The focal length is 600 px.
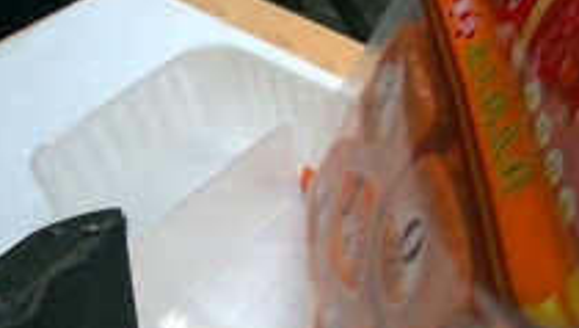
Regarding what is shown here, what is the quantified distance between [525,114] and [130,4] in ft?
1.62

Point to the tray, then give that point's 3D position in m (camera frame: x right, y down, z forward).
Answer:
(164,139), at (-0.073, -0.014, 0.371)

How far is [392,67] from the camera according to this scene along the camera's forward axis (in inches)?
8.98

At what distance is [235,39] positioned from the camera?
1.718ft

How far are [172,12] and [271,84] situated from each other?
0.25m

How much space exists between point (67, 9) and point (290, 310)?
15.49 inches

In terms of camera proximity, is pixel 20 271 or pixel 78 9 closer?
pixel 20 271

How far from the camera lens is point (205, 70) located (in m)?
0.37

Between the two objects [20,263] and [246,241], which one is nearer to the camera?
[20,263]

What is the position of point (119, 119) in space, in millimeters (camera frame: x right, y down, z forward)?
(-91, -24, 345)

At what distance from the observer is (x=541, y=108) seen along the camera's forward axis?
146mm

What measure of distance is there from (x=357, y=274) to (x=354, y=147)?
0.06 meters

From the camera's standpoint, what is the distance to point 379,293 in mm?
219

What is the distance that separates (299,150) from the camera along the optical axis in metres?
0.36

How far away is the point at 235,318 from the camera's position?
337 mm

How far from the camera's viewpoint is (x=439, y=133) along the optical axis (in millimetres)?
189

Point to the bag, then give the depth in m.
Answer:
[561,139], 0.138 m

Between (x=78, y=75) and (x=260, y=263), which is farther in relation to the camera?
(x=78, y=75)

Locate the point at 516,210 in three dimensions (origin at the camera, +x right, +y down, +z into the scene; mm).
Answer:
(60, 12, 150)
